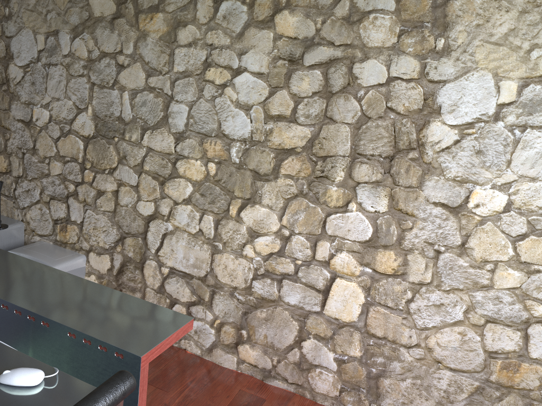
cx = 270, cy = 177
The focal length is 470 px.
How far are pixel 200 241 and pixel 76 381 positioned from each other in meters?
1.31

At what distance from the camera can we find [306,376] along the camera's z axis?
2335 mm

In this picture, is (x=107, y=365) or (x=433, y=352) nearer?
(x=107, y=365)

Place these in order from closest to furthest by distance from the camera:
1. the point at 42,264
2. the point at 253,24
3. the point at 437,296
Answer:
the point at 42,264 → the point at 437,296 → the point at 253,24

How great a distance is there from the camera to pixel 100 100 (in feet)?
8.65

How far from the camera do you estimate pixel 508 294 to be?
1.91m

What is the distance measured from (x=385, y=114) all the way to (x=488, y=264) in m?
0.75

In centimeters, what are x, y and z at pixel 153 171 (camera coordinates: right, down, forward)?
(-64, -3, 256)

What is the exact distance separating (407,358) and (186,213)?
129 centimetres

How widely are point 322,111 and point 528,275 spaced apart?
1081 millimetres

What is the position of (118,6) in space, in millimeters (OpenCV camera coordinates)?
(-814, -909, 2499)

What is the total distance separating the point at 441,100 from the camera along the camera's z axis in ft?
6.25

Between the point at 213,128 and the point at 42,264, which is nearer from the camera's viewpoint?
the point at 42,264

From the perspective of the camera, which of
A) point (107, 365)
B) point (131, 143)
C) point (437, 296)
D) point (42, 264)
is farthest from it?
point (131, 143)

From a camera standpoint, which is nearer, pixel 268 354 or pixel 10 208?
pixel 268 354

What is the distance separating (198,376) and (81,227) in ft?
3.73

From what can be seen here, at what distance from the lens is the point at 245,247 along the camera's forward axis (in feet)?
7.78

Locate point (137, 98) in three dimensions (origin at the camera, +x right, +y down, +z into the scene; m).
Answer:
(-0.72, -0.43, 2.53)

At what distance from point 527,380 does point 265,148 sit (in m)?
1.49

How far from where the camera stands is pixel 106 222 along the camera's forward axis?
2.74 metres

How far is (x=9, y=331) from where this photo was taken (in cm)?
155

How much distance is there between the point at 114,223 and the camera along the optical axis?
107 inches

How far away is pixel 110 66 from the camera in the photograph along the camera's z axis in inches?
101
